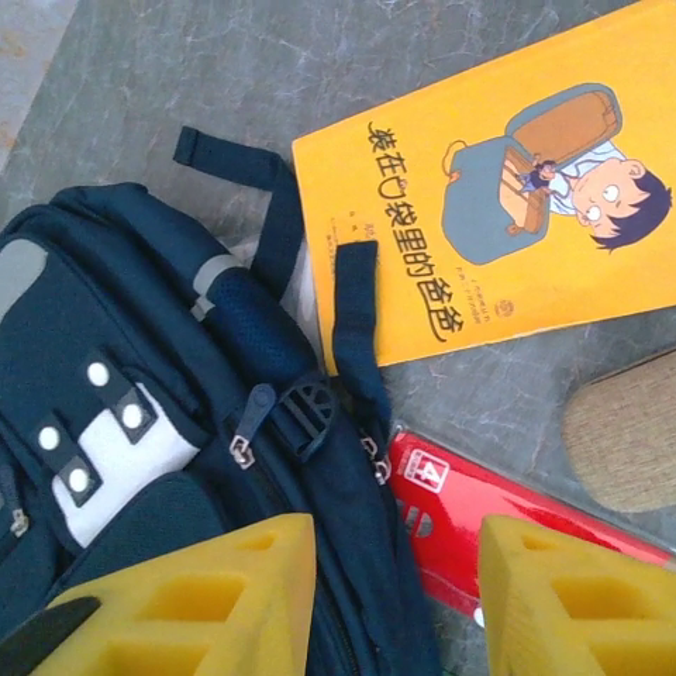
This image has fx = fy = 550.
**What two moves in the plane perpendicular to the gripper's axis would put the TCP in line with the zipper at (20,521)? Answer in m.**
left by 0.225 / down by 0.171

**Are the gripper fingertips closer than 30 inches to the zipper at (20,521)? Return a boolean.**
true

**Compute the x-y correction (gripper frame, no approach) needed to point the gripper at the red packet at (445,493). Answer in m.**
right by 0.026 / down by 0.136

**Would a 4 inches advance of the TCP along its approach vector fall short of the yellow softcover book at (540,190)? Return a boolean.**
true

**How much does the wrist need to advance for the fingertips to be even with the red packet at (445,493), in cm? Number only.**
16.1

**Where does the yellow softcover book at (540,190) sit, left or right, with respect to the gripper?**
right

